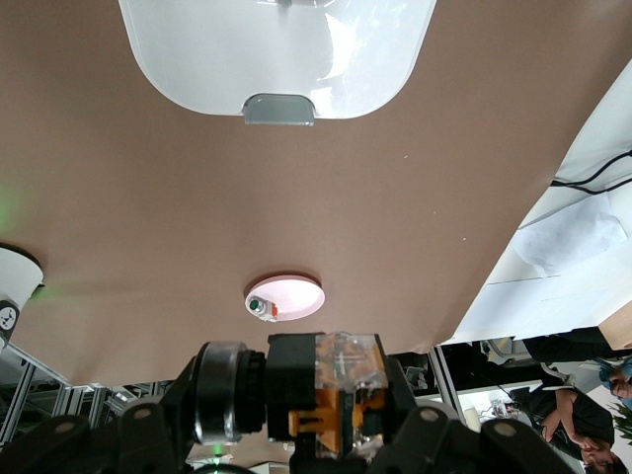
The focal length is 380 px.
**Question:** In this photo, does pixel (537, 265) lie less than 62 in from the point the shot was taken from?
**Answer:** Yes

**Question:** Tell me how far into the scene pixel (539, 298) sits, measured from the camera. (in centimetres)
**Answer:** 111.6 cm

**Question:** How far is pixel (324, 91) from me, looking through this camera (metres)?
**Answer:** 0.342 m

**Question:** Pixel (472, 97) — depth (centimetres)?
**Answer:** 54.3 cm

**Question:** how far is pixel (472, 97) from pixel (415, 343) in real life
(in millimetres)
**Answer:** 886 mm

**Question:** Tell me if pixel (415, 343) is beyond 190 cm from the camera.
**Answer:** No

